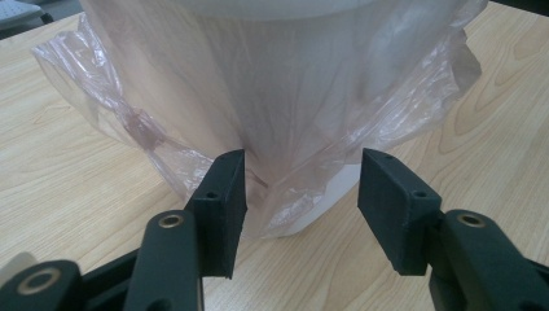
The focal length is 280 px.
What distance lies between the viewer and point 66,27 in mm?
355

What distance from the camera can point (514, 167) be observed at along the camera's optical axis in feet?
0.706

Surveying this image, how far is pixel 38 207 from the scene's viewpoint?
19.8 cm

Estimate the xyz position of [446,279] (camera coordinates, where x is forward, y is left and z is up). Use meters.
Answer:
(0.066, -0.041, -0.029)

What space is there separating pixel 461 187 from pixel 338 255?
108 millimetres

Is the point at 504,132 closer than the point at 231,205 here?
No

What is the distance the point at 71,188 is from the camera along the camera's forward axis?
0.681 feet

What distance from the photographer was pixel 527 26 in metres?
0.342

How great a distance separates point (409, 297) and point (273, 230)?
8.6 centimetres

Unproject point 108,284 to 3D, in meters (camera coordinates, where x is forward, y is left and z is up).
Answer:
(0.061, 0.036, -0.028)

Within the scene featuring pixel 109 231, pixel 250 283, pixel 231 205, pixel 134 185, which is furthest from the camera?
pixel 134 185

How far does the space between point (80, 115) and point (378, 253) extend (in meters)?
0.274

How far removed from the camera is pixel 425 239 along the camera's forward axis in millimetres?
73

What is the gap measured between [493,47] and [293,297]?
1.148 ft

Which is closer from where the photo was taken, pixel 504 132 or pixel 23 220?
pixel 23 220

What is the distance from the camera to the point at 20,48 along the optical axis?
0.328 metres

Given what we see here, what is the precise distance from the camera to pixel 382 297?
0.522ft
